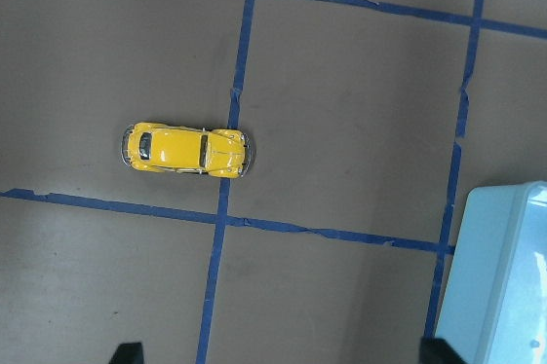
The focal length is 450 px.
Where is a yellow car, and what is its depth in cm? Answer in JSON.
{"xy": [152, 146], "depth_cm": 42.4}
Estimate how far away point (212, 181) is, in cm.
46.5
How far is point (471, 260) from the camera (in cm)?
44.5
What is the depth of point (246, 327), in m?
0.475
